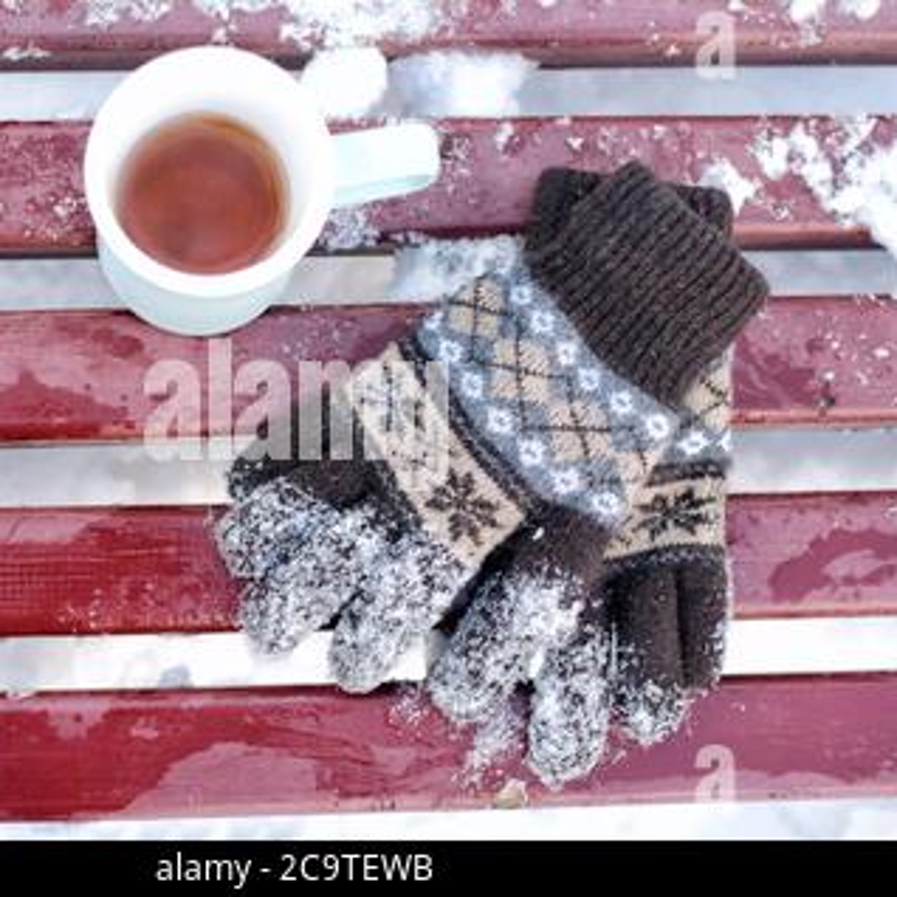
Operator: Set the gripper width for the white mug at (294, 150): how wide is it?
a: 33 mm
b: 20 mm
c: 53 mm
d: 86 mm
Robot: d
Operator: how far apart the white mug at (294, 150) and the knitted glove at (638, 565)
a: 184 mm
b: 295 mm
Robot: a
